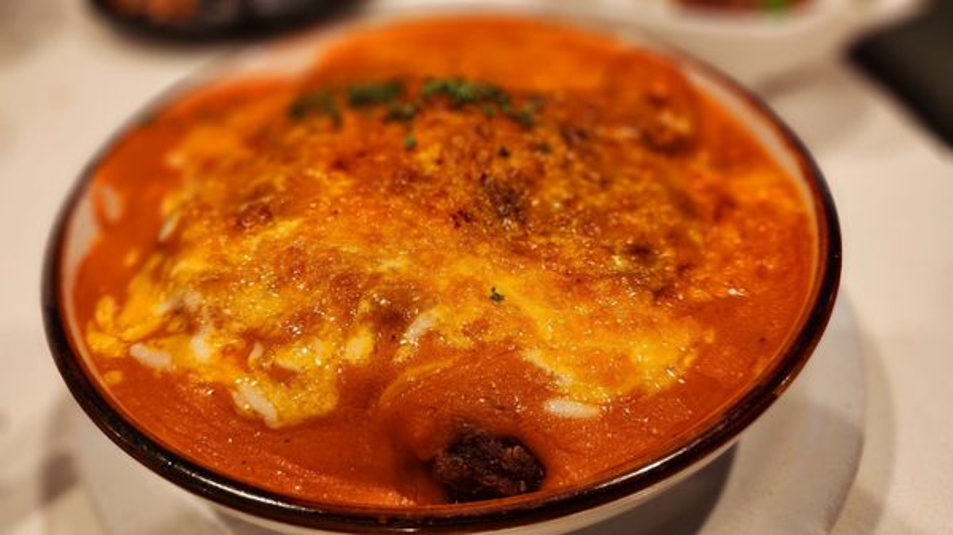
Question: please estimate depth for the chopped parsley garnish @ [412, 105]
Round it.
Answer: 31 cm.

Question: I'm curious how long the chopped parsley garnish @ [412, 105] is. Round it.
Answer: 6 cm.

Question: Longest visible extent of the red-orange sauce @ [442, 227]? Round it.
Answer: 16 cm.

